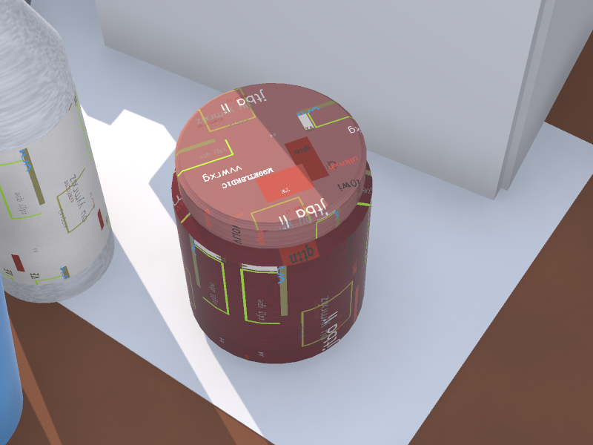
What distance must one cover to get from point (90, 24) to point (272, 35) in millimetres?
131

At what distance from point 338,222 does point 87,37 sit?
9.58 inches

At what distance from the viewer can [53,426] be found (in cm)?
42.3

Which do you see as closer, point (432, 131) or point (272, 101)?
point (272, 101)

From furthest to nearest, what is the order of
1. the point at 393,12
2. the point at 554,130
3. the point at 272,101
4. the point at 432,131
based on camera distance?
1. the point at 554,130
2. the point at 432,131
3. the point at 393,12
4. the point at 272,101

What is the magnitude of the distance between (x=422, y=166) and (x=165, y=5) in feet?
0.48

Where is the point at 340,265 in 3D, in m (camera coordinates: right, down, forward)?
(0.017, 0.016, 0.390)

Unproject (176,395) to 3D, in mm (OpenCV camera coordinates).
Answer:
(-50, 72, 431)

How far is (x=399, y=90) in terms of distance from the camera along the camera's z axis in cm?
46.5

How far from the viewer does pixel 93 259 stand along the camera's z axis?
1.479ft

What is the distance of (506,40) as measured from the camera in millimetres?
412

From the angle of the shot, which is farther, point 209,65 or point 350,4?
point 209,65

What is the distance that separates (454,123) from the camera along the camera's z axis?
46.3 cm

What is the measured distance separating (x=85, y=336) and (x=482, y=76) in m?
0.20

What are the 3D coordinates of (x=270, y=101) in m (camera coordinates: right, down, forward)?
(-0.010, -0.046, 0.394)

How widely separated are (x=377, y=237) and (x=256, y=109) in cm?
11.2

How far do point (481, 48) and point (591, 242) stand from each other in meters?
0.11

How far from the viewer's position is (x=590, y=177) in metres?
0.50

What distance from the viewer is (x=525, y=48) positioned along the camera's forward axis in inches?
16.17

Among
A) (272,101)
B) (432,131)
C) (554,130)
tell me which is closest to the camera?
(272,101)

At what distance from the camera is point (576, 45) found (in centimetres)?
51.6

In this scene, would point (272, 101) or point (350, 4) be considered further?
point (350, 4)

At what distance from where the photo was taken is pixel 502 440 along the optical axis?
418mm
